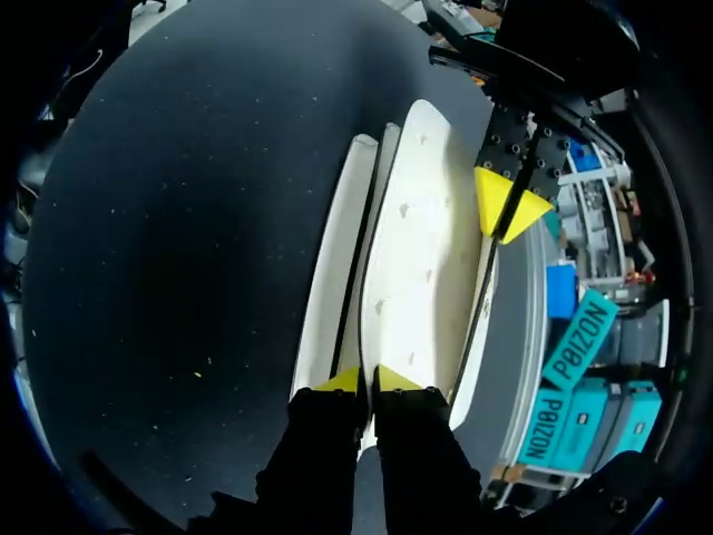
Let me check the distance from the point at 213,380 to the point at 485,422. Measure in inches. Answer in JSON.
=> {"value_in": 15}
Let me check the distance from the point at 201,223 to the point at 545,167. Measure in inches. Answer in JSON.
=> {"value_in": 8}
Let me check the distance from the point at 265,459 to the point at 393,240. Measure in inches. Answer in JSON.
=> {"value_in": 6}
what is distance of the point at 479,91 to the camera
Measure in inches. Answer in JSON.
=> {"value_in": 16}
